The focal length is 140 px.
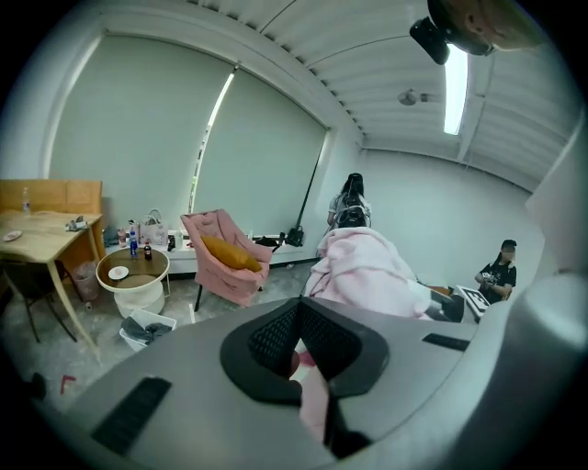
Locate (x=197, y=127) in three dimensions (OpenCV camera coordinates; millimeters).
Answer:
(-966, -1036, 993)

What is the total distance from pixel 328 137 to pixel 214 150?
1.81 metres

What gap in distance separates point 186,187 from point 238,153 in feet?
2.20

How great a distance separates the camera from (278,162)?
69.91 inches

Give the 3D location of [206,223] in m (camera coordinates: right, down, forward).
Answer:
(-0.746, -0.077, 1.042)

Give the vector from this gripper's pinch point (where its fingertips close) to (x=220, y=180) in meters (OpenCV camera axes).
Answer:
(-0.836, -0.634, 1.267)

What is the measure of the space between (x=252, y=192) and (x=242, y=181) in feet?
0.65

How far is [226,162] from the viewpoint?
1341mm

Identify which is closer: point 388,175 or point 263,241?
point 263,241

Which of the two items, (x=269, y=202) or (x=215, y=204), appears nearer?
(x=215, y=204)

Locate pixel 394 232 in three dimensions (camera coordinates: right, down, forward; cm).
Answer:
(174.3, -0.1, 216.2)

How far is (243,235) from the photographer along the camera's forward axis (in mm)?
1406

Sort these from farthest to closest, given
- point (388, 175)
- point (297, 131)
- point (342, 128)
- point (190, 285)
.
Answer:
point (388, 175) > point (342, 128) > point (297, 131) > point (190, 285)

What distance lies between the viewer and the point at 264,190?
1803 millimetres

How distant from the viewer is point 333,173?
225.0cm

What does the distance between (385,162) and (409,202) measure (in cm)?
90.7

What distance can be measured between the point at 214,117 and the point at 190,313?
189.4 cm

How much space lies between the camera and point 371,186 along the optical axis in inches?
96.09

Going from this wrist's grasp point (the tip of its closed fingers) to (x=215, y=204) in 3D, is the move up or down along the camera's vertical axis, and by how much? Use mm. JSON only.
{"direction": "up", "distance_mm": 378}

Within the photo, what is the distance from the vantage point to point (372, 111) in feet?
5.11

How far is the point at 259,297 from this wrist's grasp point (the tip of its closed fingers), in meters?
1.57

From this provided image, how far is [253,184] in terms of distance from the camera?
5.459ft

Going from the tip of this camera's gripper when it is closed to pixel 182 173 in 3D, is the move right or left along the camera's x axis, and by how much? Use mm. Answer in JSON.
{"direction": "left", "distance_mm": 1140}

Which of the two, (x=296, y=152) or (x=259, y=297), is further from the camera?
(x=296, y=152)

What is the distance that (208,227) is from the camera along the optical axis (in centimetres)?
106.4

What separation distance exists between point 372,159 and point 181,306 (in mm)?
3661

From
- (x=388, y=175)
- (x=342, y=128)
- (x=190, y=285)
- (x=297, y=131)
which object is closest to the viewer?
(x=190, y=285)
